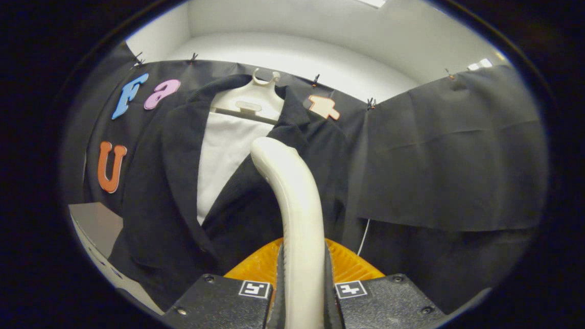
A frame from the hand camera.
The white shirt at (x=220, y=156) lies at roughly 21 centimetres from the camera.
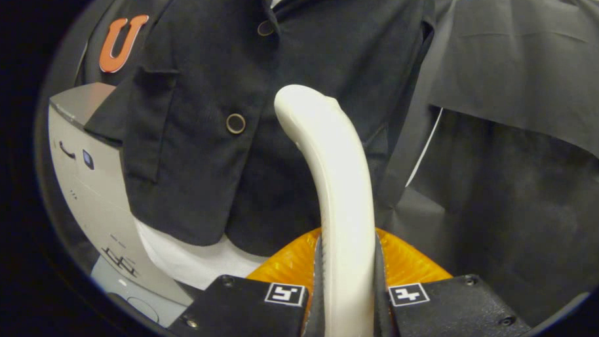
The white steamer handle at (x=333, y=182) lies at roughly 12 centimetres from the camera.
